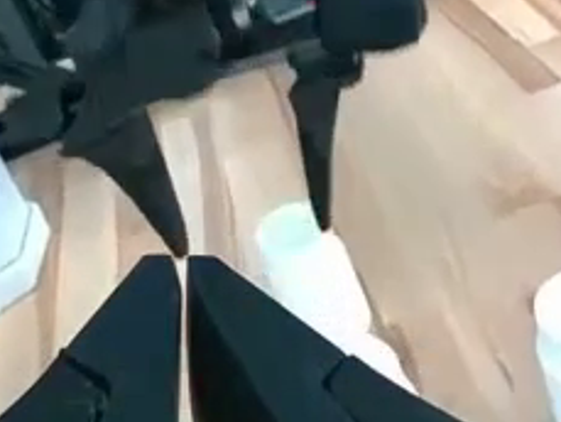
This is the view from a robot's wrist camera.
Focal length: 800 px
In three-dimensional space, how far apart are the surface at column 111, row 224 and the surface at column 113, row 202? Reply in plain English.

They're about 2.8 centimetres apart.

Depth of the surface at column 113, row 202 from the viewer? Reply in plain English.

The depth is 59.5 centimetres.

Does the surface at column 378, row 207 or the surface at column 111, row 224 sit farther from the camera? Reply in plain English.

The surface at column 111, row 224.

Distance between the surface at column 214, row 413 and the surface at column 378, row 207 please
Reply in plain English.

It's about 40.9 centimetres.

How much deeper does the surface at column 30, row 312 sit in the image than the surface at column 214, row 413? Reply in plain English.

The surface at column 30, row 312 sits 43.1 centimetres further back.

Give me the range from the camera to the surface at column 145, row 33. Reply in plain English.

The surface at column 145, row 33 sits about 27.0 centimetres away.

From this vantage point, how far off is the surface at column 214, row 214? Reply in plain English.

Its depth is about 54.3 centimetres.

